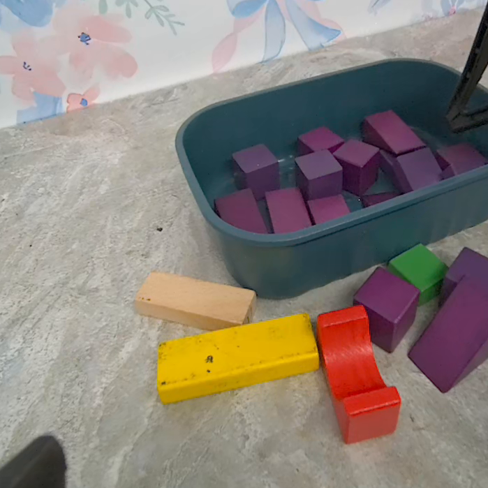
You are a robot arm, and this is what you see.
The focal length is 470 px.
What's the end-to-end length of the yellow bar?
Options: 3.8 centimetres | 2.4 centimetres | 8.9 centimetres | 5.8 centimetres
8.9 centimetres
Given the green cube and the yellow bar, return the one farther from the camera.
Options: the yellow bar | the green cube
the green cube
